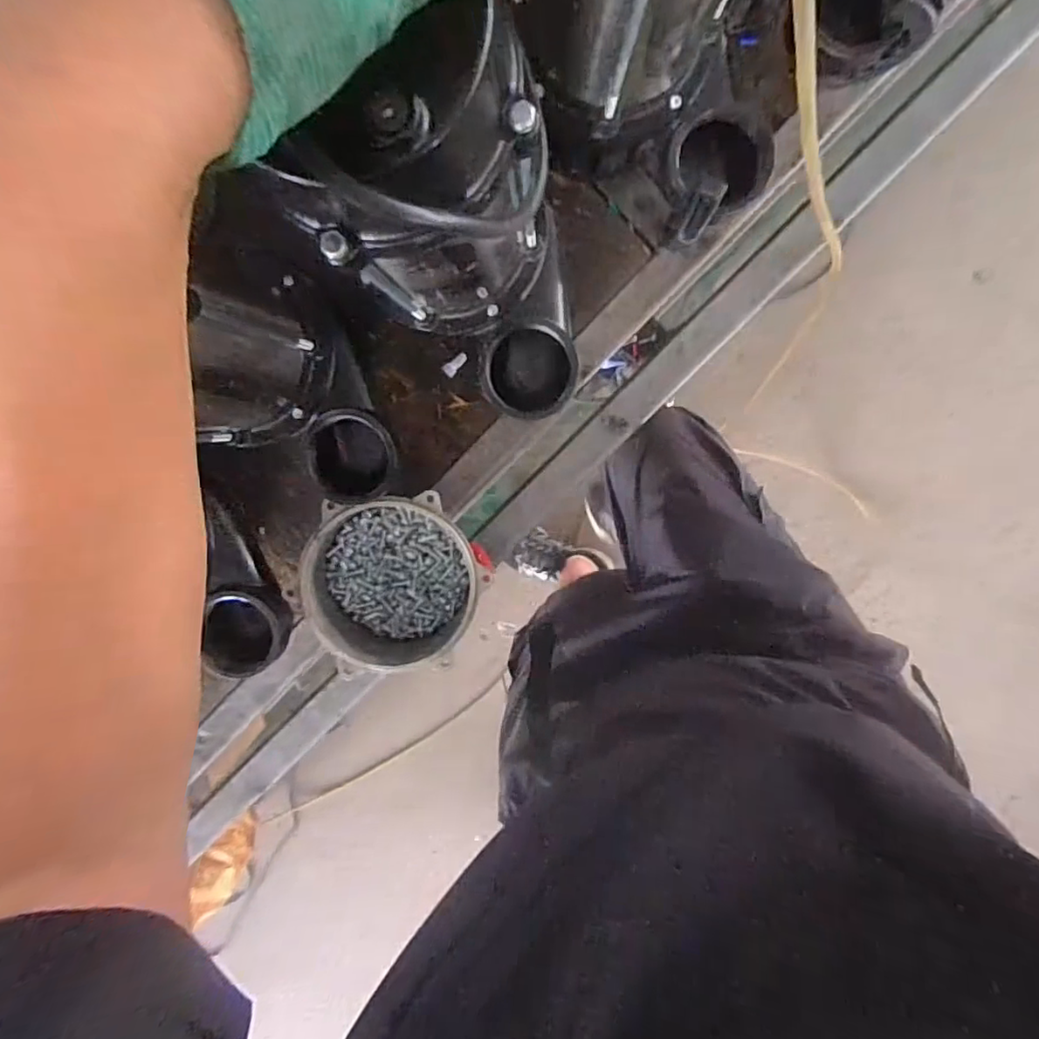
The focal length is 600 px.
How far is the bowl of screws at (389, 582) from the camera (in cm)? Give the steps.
Edge pixels: (299, 582), (480, 582)
Physical size ≈ 16.2 cm
Apparent size = 480 − 299 = 181 px
Depth = focal length × physical size ÷ apparent size = 600 × 16.2 ÷ 181 = 53.7 cm
